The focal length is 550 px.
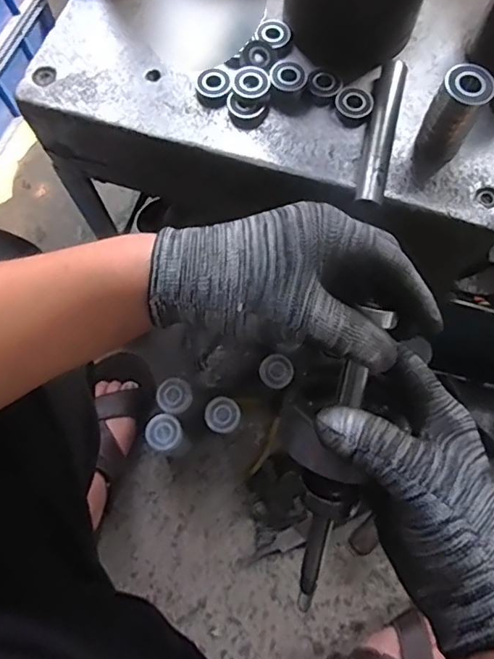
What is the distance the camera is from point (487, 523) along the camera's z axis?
292 millimetres

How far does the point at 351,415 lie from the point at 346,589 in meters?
0.584

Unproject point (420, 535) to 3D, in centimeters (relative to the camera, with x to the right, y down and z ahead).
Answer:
(8.6, 9.7, 29.3)

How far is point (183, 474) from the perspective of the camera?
2.759ft

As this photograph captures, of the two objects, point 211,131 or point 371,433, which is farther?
point 211,131

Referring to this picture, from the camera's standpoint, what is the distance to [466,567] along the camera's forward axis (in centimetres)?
28.9

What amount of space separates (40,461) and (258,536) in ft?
1.452

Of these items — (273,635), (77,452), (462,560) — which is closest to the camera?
(462,560)

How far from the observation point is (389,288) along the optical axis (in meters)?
0.306

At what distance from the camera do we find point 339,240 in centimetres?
29.1

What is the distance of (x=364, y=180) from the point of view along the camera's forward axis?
17.32 inches

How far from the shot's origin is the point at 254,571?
0.812 metres

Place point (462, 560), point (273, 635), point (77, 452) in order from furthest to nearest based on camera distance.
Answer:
1. point (273, 635)
2. point (77, 452)
3. point (462, 560)

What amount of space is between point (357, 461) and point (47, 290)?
0.605 feet

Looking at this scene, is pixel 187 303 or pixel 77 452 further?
pixel 77 452

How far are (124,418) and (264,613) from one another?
31.2 cm

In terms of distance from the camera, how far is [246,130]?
1.569ft

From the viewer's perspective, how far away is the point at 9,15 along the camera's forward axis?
838 mm

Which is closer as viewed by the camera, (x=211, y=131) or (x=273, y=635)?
(x=211, y=131)

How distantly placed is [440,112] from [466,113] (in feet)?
0.071

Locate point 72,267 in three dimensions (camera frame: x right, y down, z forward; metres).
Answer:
(-0.094, -0.037, 0.302)

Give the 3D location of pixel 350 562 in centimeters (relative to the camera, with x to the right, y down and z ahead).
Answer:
(14.3, 30.1, 81.6)

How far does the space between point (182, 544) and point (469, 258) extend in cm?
55.2
